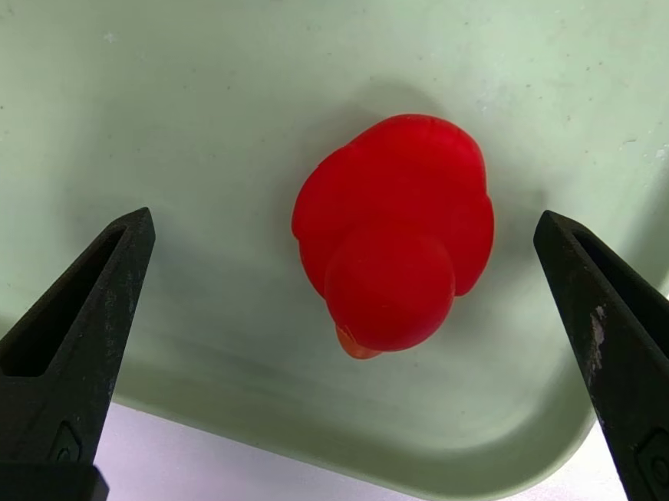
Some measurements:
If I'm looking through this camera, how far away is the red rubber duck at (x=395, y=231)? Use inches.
3.9 inches.
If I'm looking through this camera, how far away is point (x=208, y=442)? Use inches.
5.9 inches.
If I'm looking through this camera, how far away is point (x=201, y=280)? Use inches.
5.4 inches.
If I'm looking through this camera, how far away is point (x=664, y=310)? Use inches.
3.4 inches.
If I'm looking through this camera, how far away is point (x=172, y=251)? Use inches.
5.3 inches.
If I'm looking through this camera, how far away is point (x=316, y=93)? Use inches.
4.9 inches.
